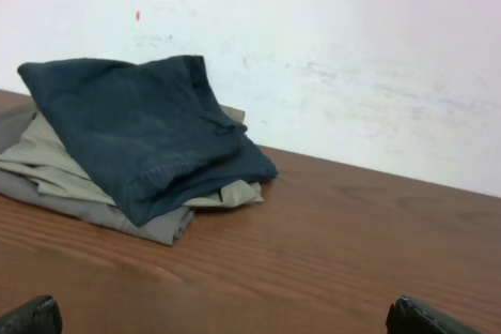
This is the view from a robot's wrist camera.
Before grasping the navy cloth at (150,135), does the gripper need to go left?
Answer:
Yes.
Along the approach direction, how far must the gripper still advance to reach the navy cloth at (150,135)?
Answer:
Approximately 325 millimetres.
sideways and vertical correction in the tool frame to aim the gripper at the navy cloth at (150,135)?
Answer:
Left by 90 millimetres, down by 46 millimetres.
